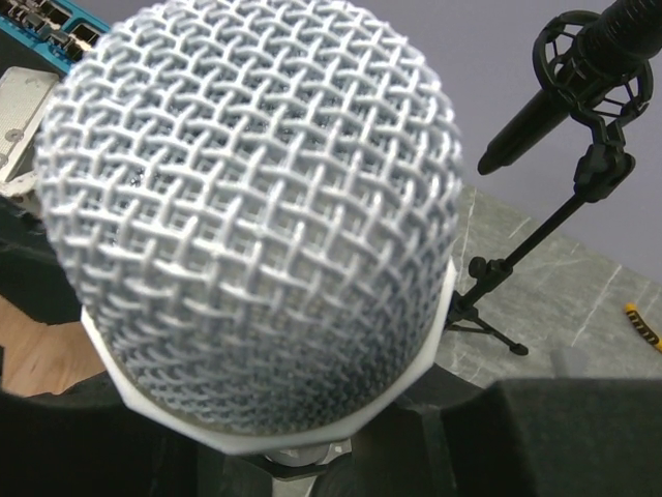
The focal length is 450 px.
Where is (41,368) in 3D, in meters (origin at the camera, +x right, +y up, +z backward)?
(-0.291, -0.120, -0.433)

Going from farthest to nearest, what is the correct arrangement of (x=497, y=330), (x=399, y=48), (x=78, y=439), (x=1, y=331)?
(x=497, y=330)
(x=1, y=331)
(x=399, y=48)
(x=78, y=439)

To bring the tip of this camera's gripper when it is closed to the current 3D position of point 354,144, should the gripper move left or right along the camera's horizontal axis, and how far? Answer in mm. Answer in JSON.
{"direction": "right", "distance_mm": 17}

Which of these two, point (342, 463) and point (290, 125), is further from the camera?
point (342, 463)

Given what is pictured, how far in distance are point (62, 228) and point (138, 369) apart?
22 millimetres

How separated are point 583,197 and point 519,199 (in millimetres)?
374

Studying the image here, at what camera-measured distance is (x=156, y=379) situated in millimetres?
63

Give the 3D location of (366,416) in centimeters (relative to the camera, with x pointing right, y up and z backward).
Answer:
(0.6, -2.8, -7.6)

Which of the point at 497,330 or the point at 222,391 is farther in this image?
the point at 497,330

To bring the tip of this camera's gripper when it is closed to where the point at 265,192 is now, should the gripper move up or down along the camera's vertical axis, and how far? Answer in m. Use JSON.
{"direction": "up", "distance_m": 0.025}

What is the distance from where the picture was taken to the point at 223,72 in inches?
2.50

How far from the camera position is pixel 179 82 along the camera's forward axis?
62 millimetres

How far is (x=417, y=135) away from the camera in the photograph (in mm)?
65

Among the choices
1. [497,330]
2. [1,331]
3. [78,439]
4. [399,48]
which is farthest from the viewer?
[497,330]

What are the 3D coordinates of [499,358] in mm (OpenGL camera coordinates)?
(208, -137, -569)

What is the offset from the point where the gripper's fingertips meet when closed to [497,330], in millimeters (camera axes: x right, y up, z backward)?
(219, -84, -419)

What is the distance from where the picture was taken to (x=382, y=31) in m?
0.068

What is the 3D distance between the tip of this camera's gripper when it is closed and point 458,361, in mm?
455

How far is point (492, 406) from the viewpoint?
0.039 meters

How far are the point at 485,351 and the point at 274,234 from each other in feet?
1.854

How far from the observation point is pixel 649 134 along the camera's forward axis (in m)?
0.553

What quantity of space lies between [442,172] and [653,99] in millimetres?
599

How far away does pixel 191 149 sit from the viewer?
58 millimetres

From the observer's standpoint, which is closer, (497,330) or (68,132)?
(68,132)

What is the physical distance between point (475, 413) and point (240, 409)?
0.036 metres

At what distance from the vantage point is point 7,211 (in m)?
0.145
